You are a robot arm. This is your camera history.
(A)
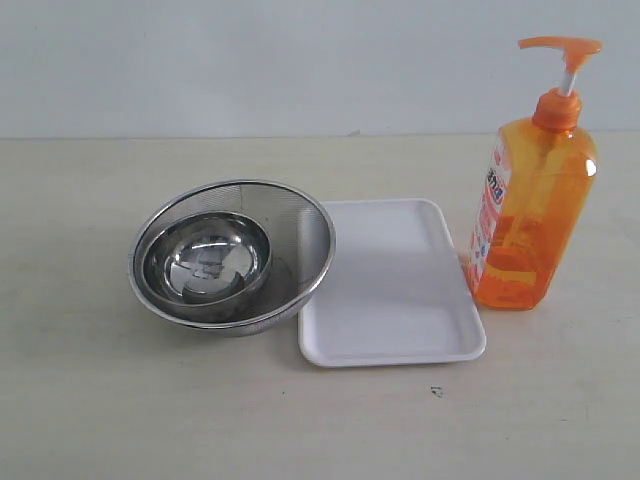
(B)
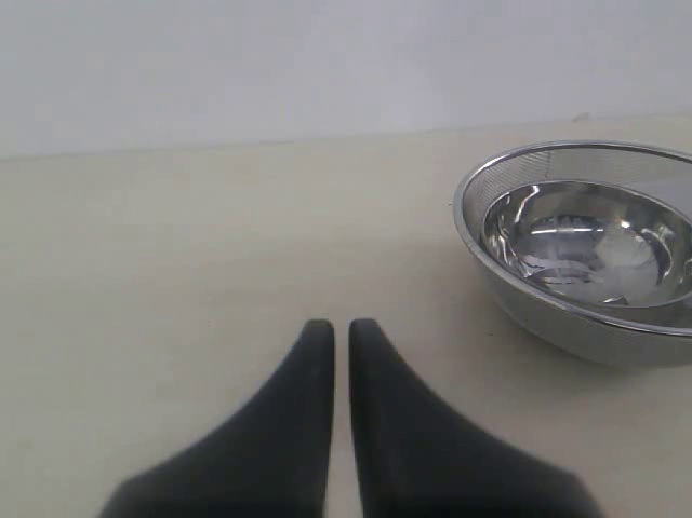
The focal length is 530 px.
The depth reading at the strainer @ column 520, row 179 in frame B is 0.420 m.
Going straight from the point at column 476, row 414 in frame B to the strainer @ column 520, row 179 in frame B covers 0.191 m.
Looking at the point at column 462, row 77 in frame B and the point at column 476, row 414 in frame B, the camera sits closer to the point at column 476, row 414 in frame B.
